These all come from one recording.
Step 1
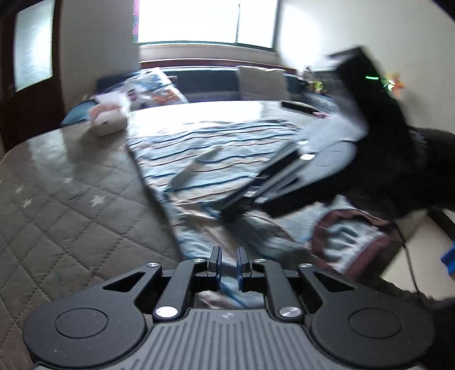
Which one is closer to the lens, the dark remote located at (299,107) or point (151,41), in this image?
the dark remote located at (299,107)
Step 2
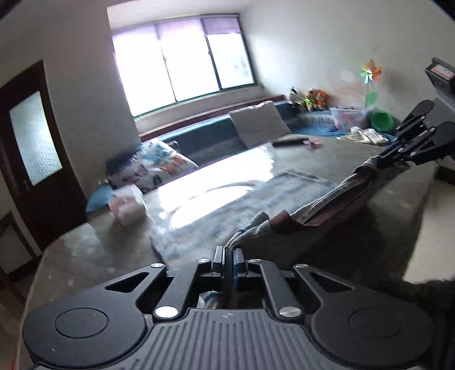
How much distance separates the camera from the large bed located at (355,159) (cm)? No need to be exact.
56 cm
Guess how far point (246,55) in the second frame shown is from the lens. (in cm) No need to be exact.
295 cm
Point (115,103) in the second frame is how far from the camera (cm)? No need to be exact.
173 cm
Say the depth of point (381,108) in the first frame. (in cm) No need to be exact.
11 cm
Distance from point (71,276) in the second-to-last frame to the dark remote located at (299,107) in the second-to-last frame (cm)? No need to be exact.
85 cm
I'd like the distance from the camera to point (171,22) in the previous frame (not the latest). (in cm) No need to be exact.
192 cm
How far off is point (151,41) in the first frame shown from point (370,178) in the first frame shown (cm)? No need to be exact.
291 cm
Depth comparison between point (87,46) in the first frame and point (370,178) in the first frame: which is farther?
point (87,46) in the first frame
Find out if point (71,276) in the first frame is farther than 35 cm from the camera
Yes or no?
no
